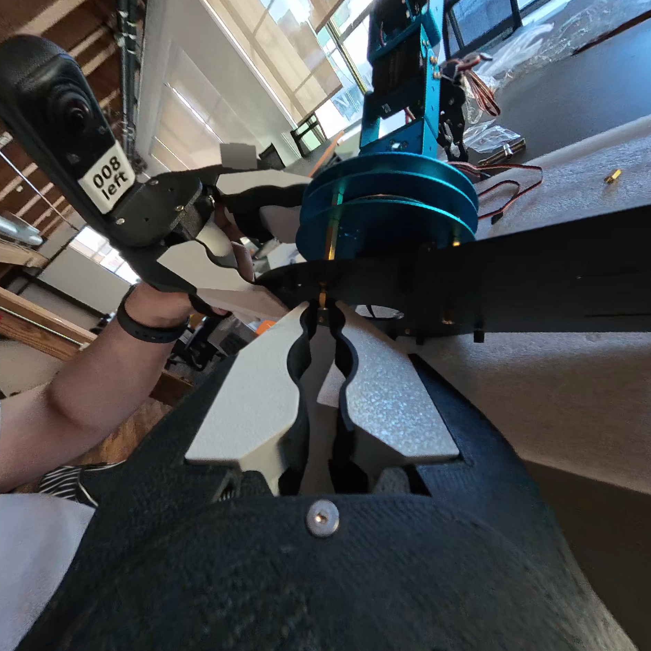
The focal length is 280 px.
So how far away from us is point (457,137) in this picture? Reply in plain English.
Approximately 13.0in.
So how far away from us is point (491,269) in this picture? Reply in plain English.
Approximately 4.0in.
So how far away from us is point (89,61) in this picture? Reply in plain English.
Approximately 147.6in.
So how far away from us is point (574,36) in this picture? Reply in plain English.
Approximately 13.8in.
